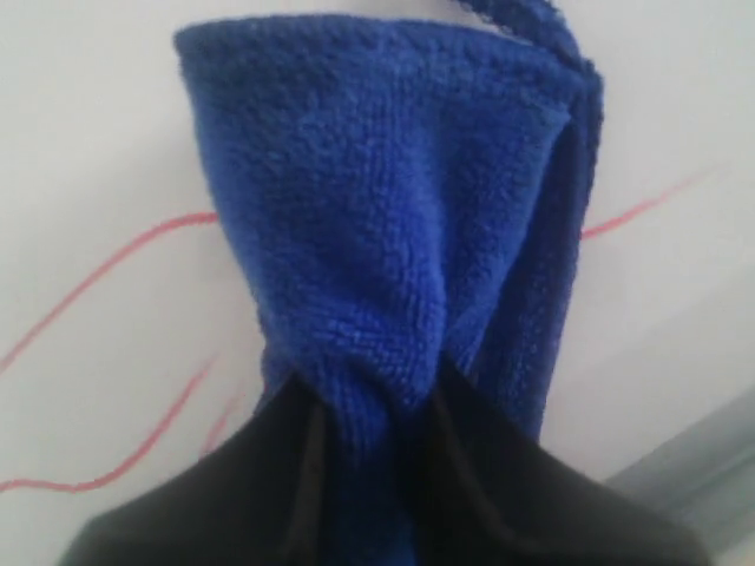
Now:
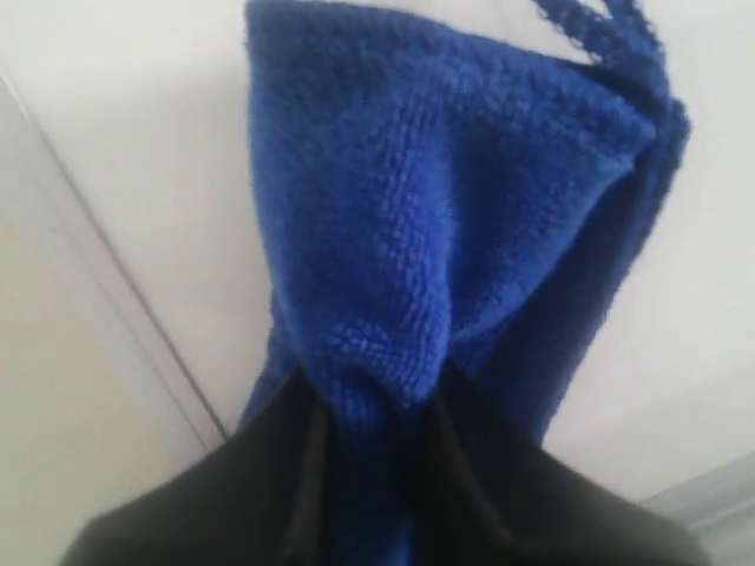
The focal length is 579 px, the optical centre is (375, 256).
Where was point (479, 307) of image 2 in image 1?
moved
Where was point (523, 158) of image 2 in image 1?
moved
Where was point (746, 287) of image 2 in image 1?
hidden
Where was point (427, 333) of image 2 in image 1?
moved
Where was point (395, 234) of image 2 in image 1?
moved
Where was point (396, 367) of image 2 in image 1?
moved
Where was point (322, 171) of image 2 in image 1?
moved
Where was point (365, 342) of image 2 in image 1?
moved
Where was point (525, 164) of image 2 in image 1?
moved
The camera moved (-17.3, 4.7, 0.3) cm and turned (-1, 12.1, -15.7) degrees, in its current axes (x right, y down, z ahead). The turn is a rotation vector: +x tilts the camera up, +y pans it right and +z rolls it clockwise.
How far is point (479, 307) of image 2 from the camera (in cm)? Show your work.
Same point in image 1: it moved, so can't triangulate
Depth by eye ≈ 10.9 cm
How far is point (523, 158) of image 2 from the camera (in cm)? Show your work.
Same point in image 1: it moved, so can't triangulate
Depth by eye ≈ 10.1 cm
